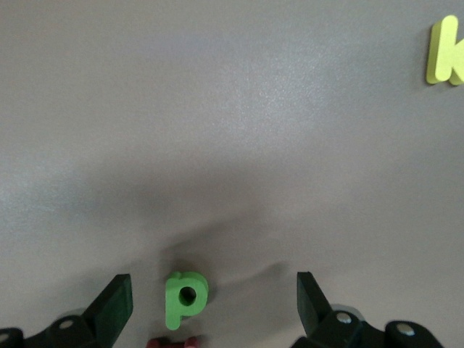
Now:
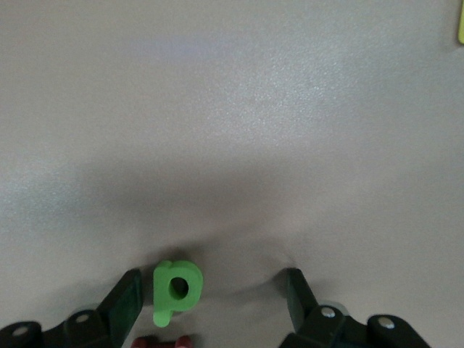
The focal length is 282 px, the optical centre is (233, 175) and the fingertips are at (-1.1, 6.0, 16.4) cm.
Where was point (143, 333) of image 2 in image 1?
[155, 335]
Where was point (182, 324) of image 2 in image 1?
[190, 326]
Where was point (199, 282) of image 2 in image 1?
[205, 290]
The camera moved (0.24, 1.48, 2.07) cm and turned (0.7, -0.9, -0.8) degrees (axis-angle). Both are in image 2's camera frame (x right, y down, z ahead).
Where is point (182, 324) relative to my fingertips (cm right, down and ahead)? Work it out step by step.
In image 1: (190, 326)
Lens distortion: small
Without the rotation = (190, 326) rotated by (-0.7, 0.9, 0.8) degrees = (192, 330)
Shift in x = 192 − 182 = 10 px
Pixels from centre = 192 − 233 = -41 px
Depth = (focal length × move right − pixels from centre × move ahead) ÷ shift = (282 × 0.24 − (-41) × 2.07) ÷ 10 = (67.68 − (-84.87)) ÷ 10 = 152.55 ÷ 10 = 15.3 cm
Right of the camera = (x − centre x) × depth ÷ focal length = (182 − 233) × 15.3 ÷ 282 = -2.8 cm
Down from the camera = (y − centre y) × depth ÷ focal length = (324 − 175) × 15.3 ÷ 282 = 8.1 cm
Offset = (right, down, depth) − fingertips = (-2.8, 8.1, 15.3) − (-1.1, 6.0, 16.4) = (-1.7, 2.1, -1.1) cm
Is that point where the fingertips would close? no
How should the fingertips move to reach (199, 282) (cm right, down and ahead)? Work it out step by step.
In image 1: (205, 290)
Lens distortion: small, but there's too little parallax to triangulate reliably
Estimated depth ≈ 13.9 cm
Right of the camera = (x − centre x) × depth ÷ focal length = (199 − 233) × 13.9 ÷ 282 = -1.7 cm
Down from the camera = (y − centre y) × depth ÷ focal length = (282 − 175) × 13.9 ÷ 282 = 5.3 cm
Offset = (right, down, depth) − fingertips = (-1.7, 5.3, 13.9) − (-1.1, 6.0, 16.4) = (-0.6, -0.7, -2.5) cm
Is that point where the fingertips would close? yes
